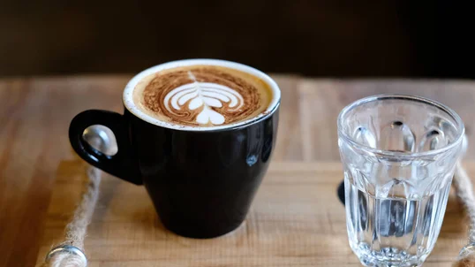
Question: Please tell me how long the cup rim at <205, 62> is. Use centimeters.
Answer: approximately 8.8 cm

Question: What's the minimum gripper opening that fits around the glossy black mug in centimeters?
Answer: approximately 9.7 cm

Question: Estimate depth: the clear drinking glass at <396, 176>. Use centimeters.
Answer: approximately 53.4 cm

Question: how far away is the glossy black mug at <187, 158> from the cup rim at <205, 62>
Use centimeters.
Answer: approximately 8.7 cm

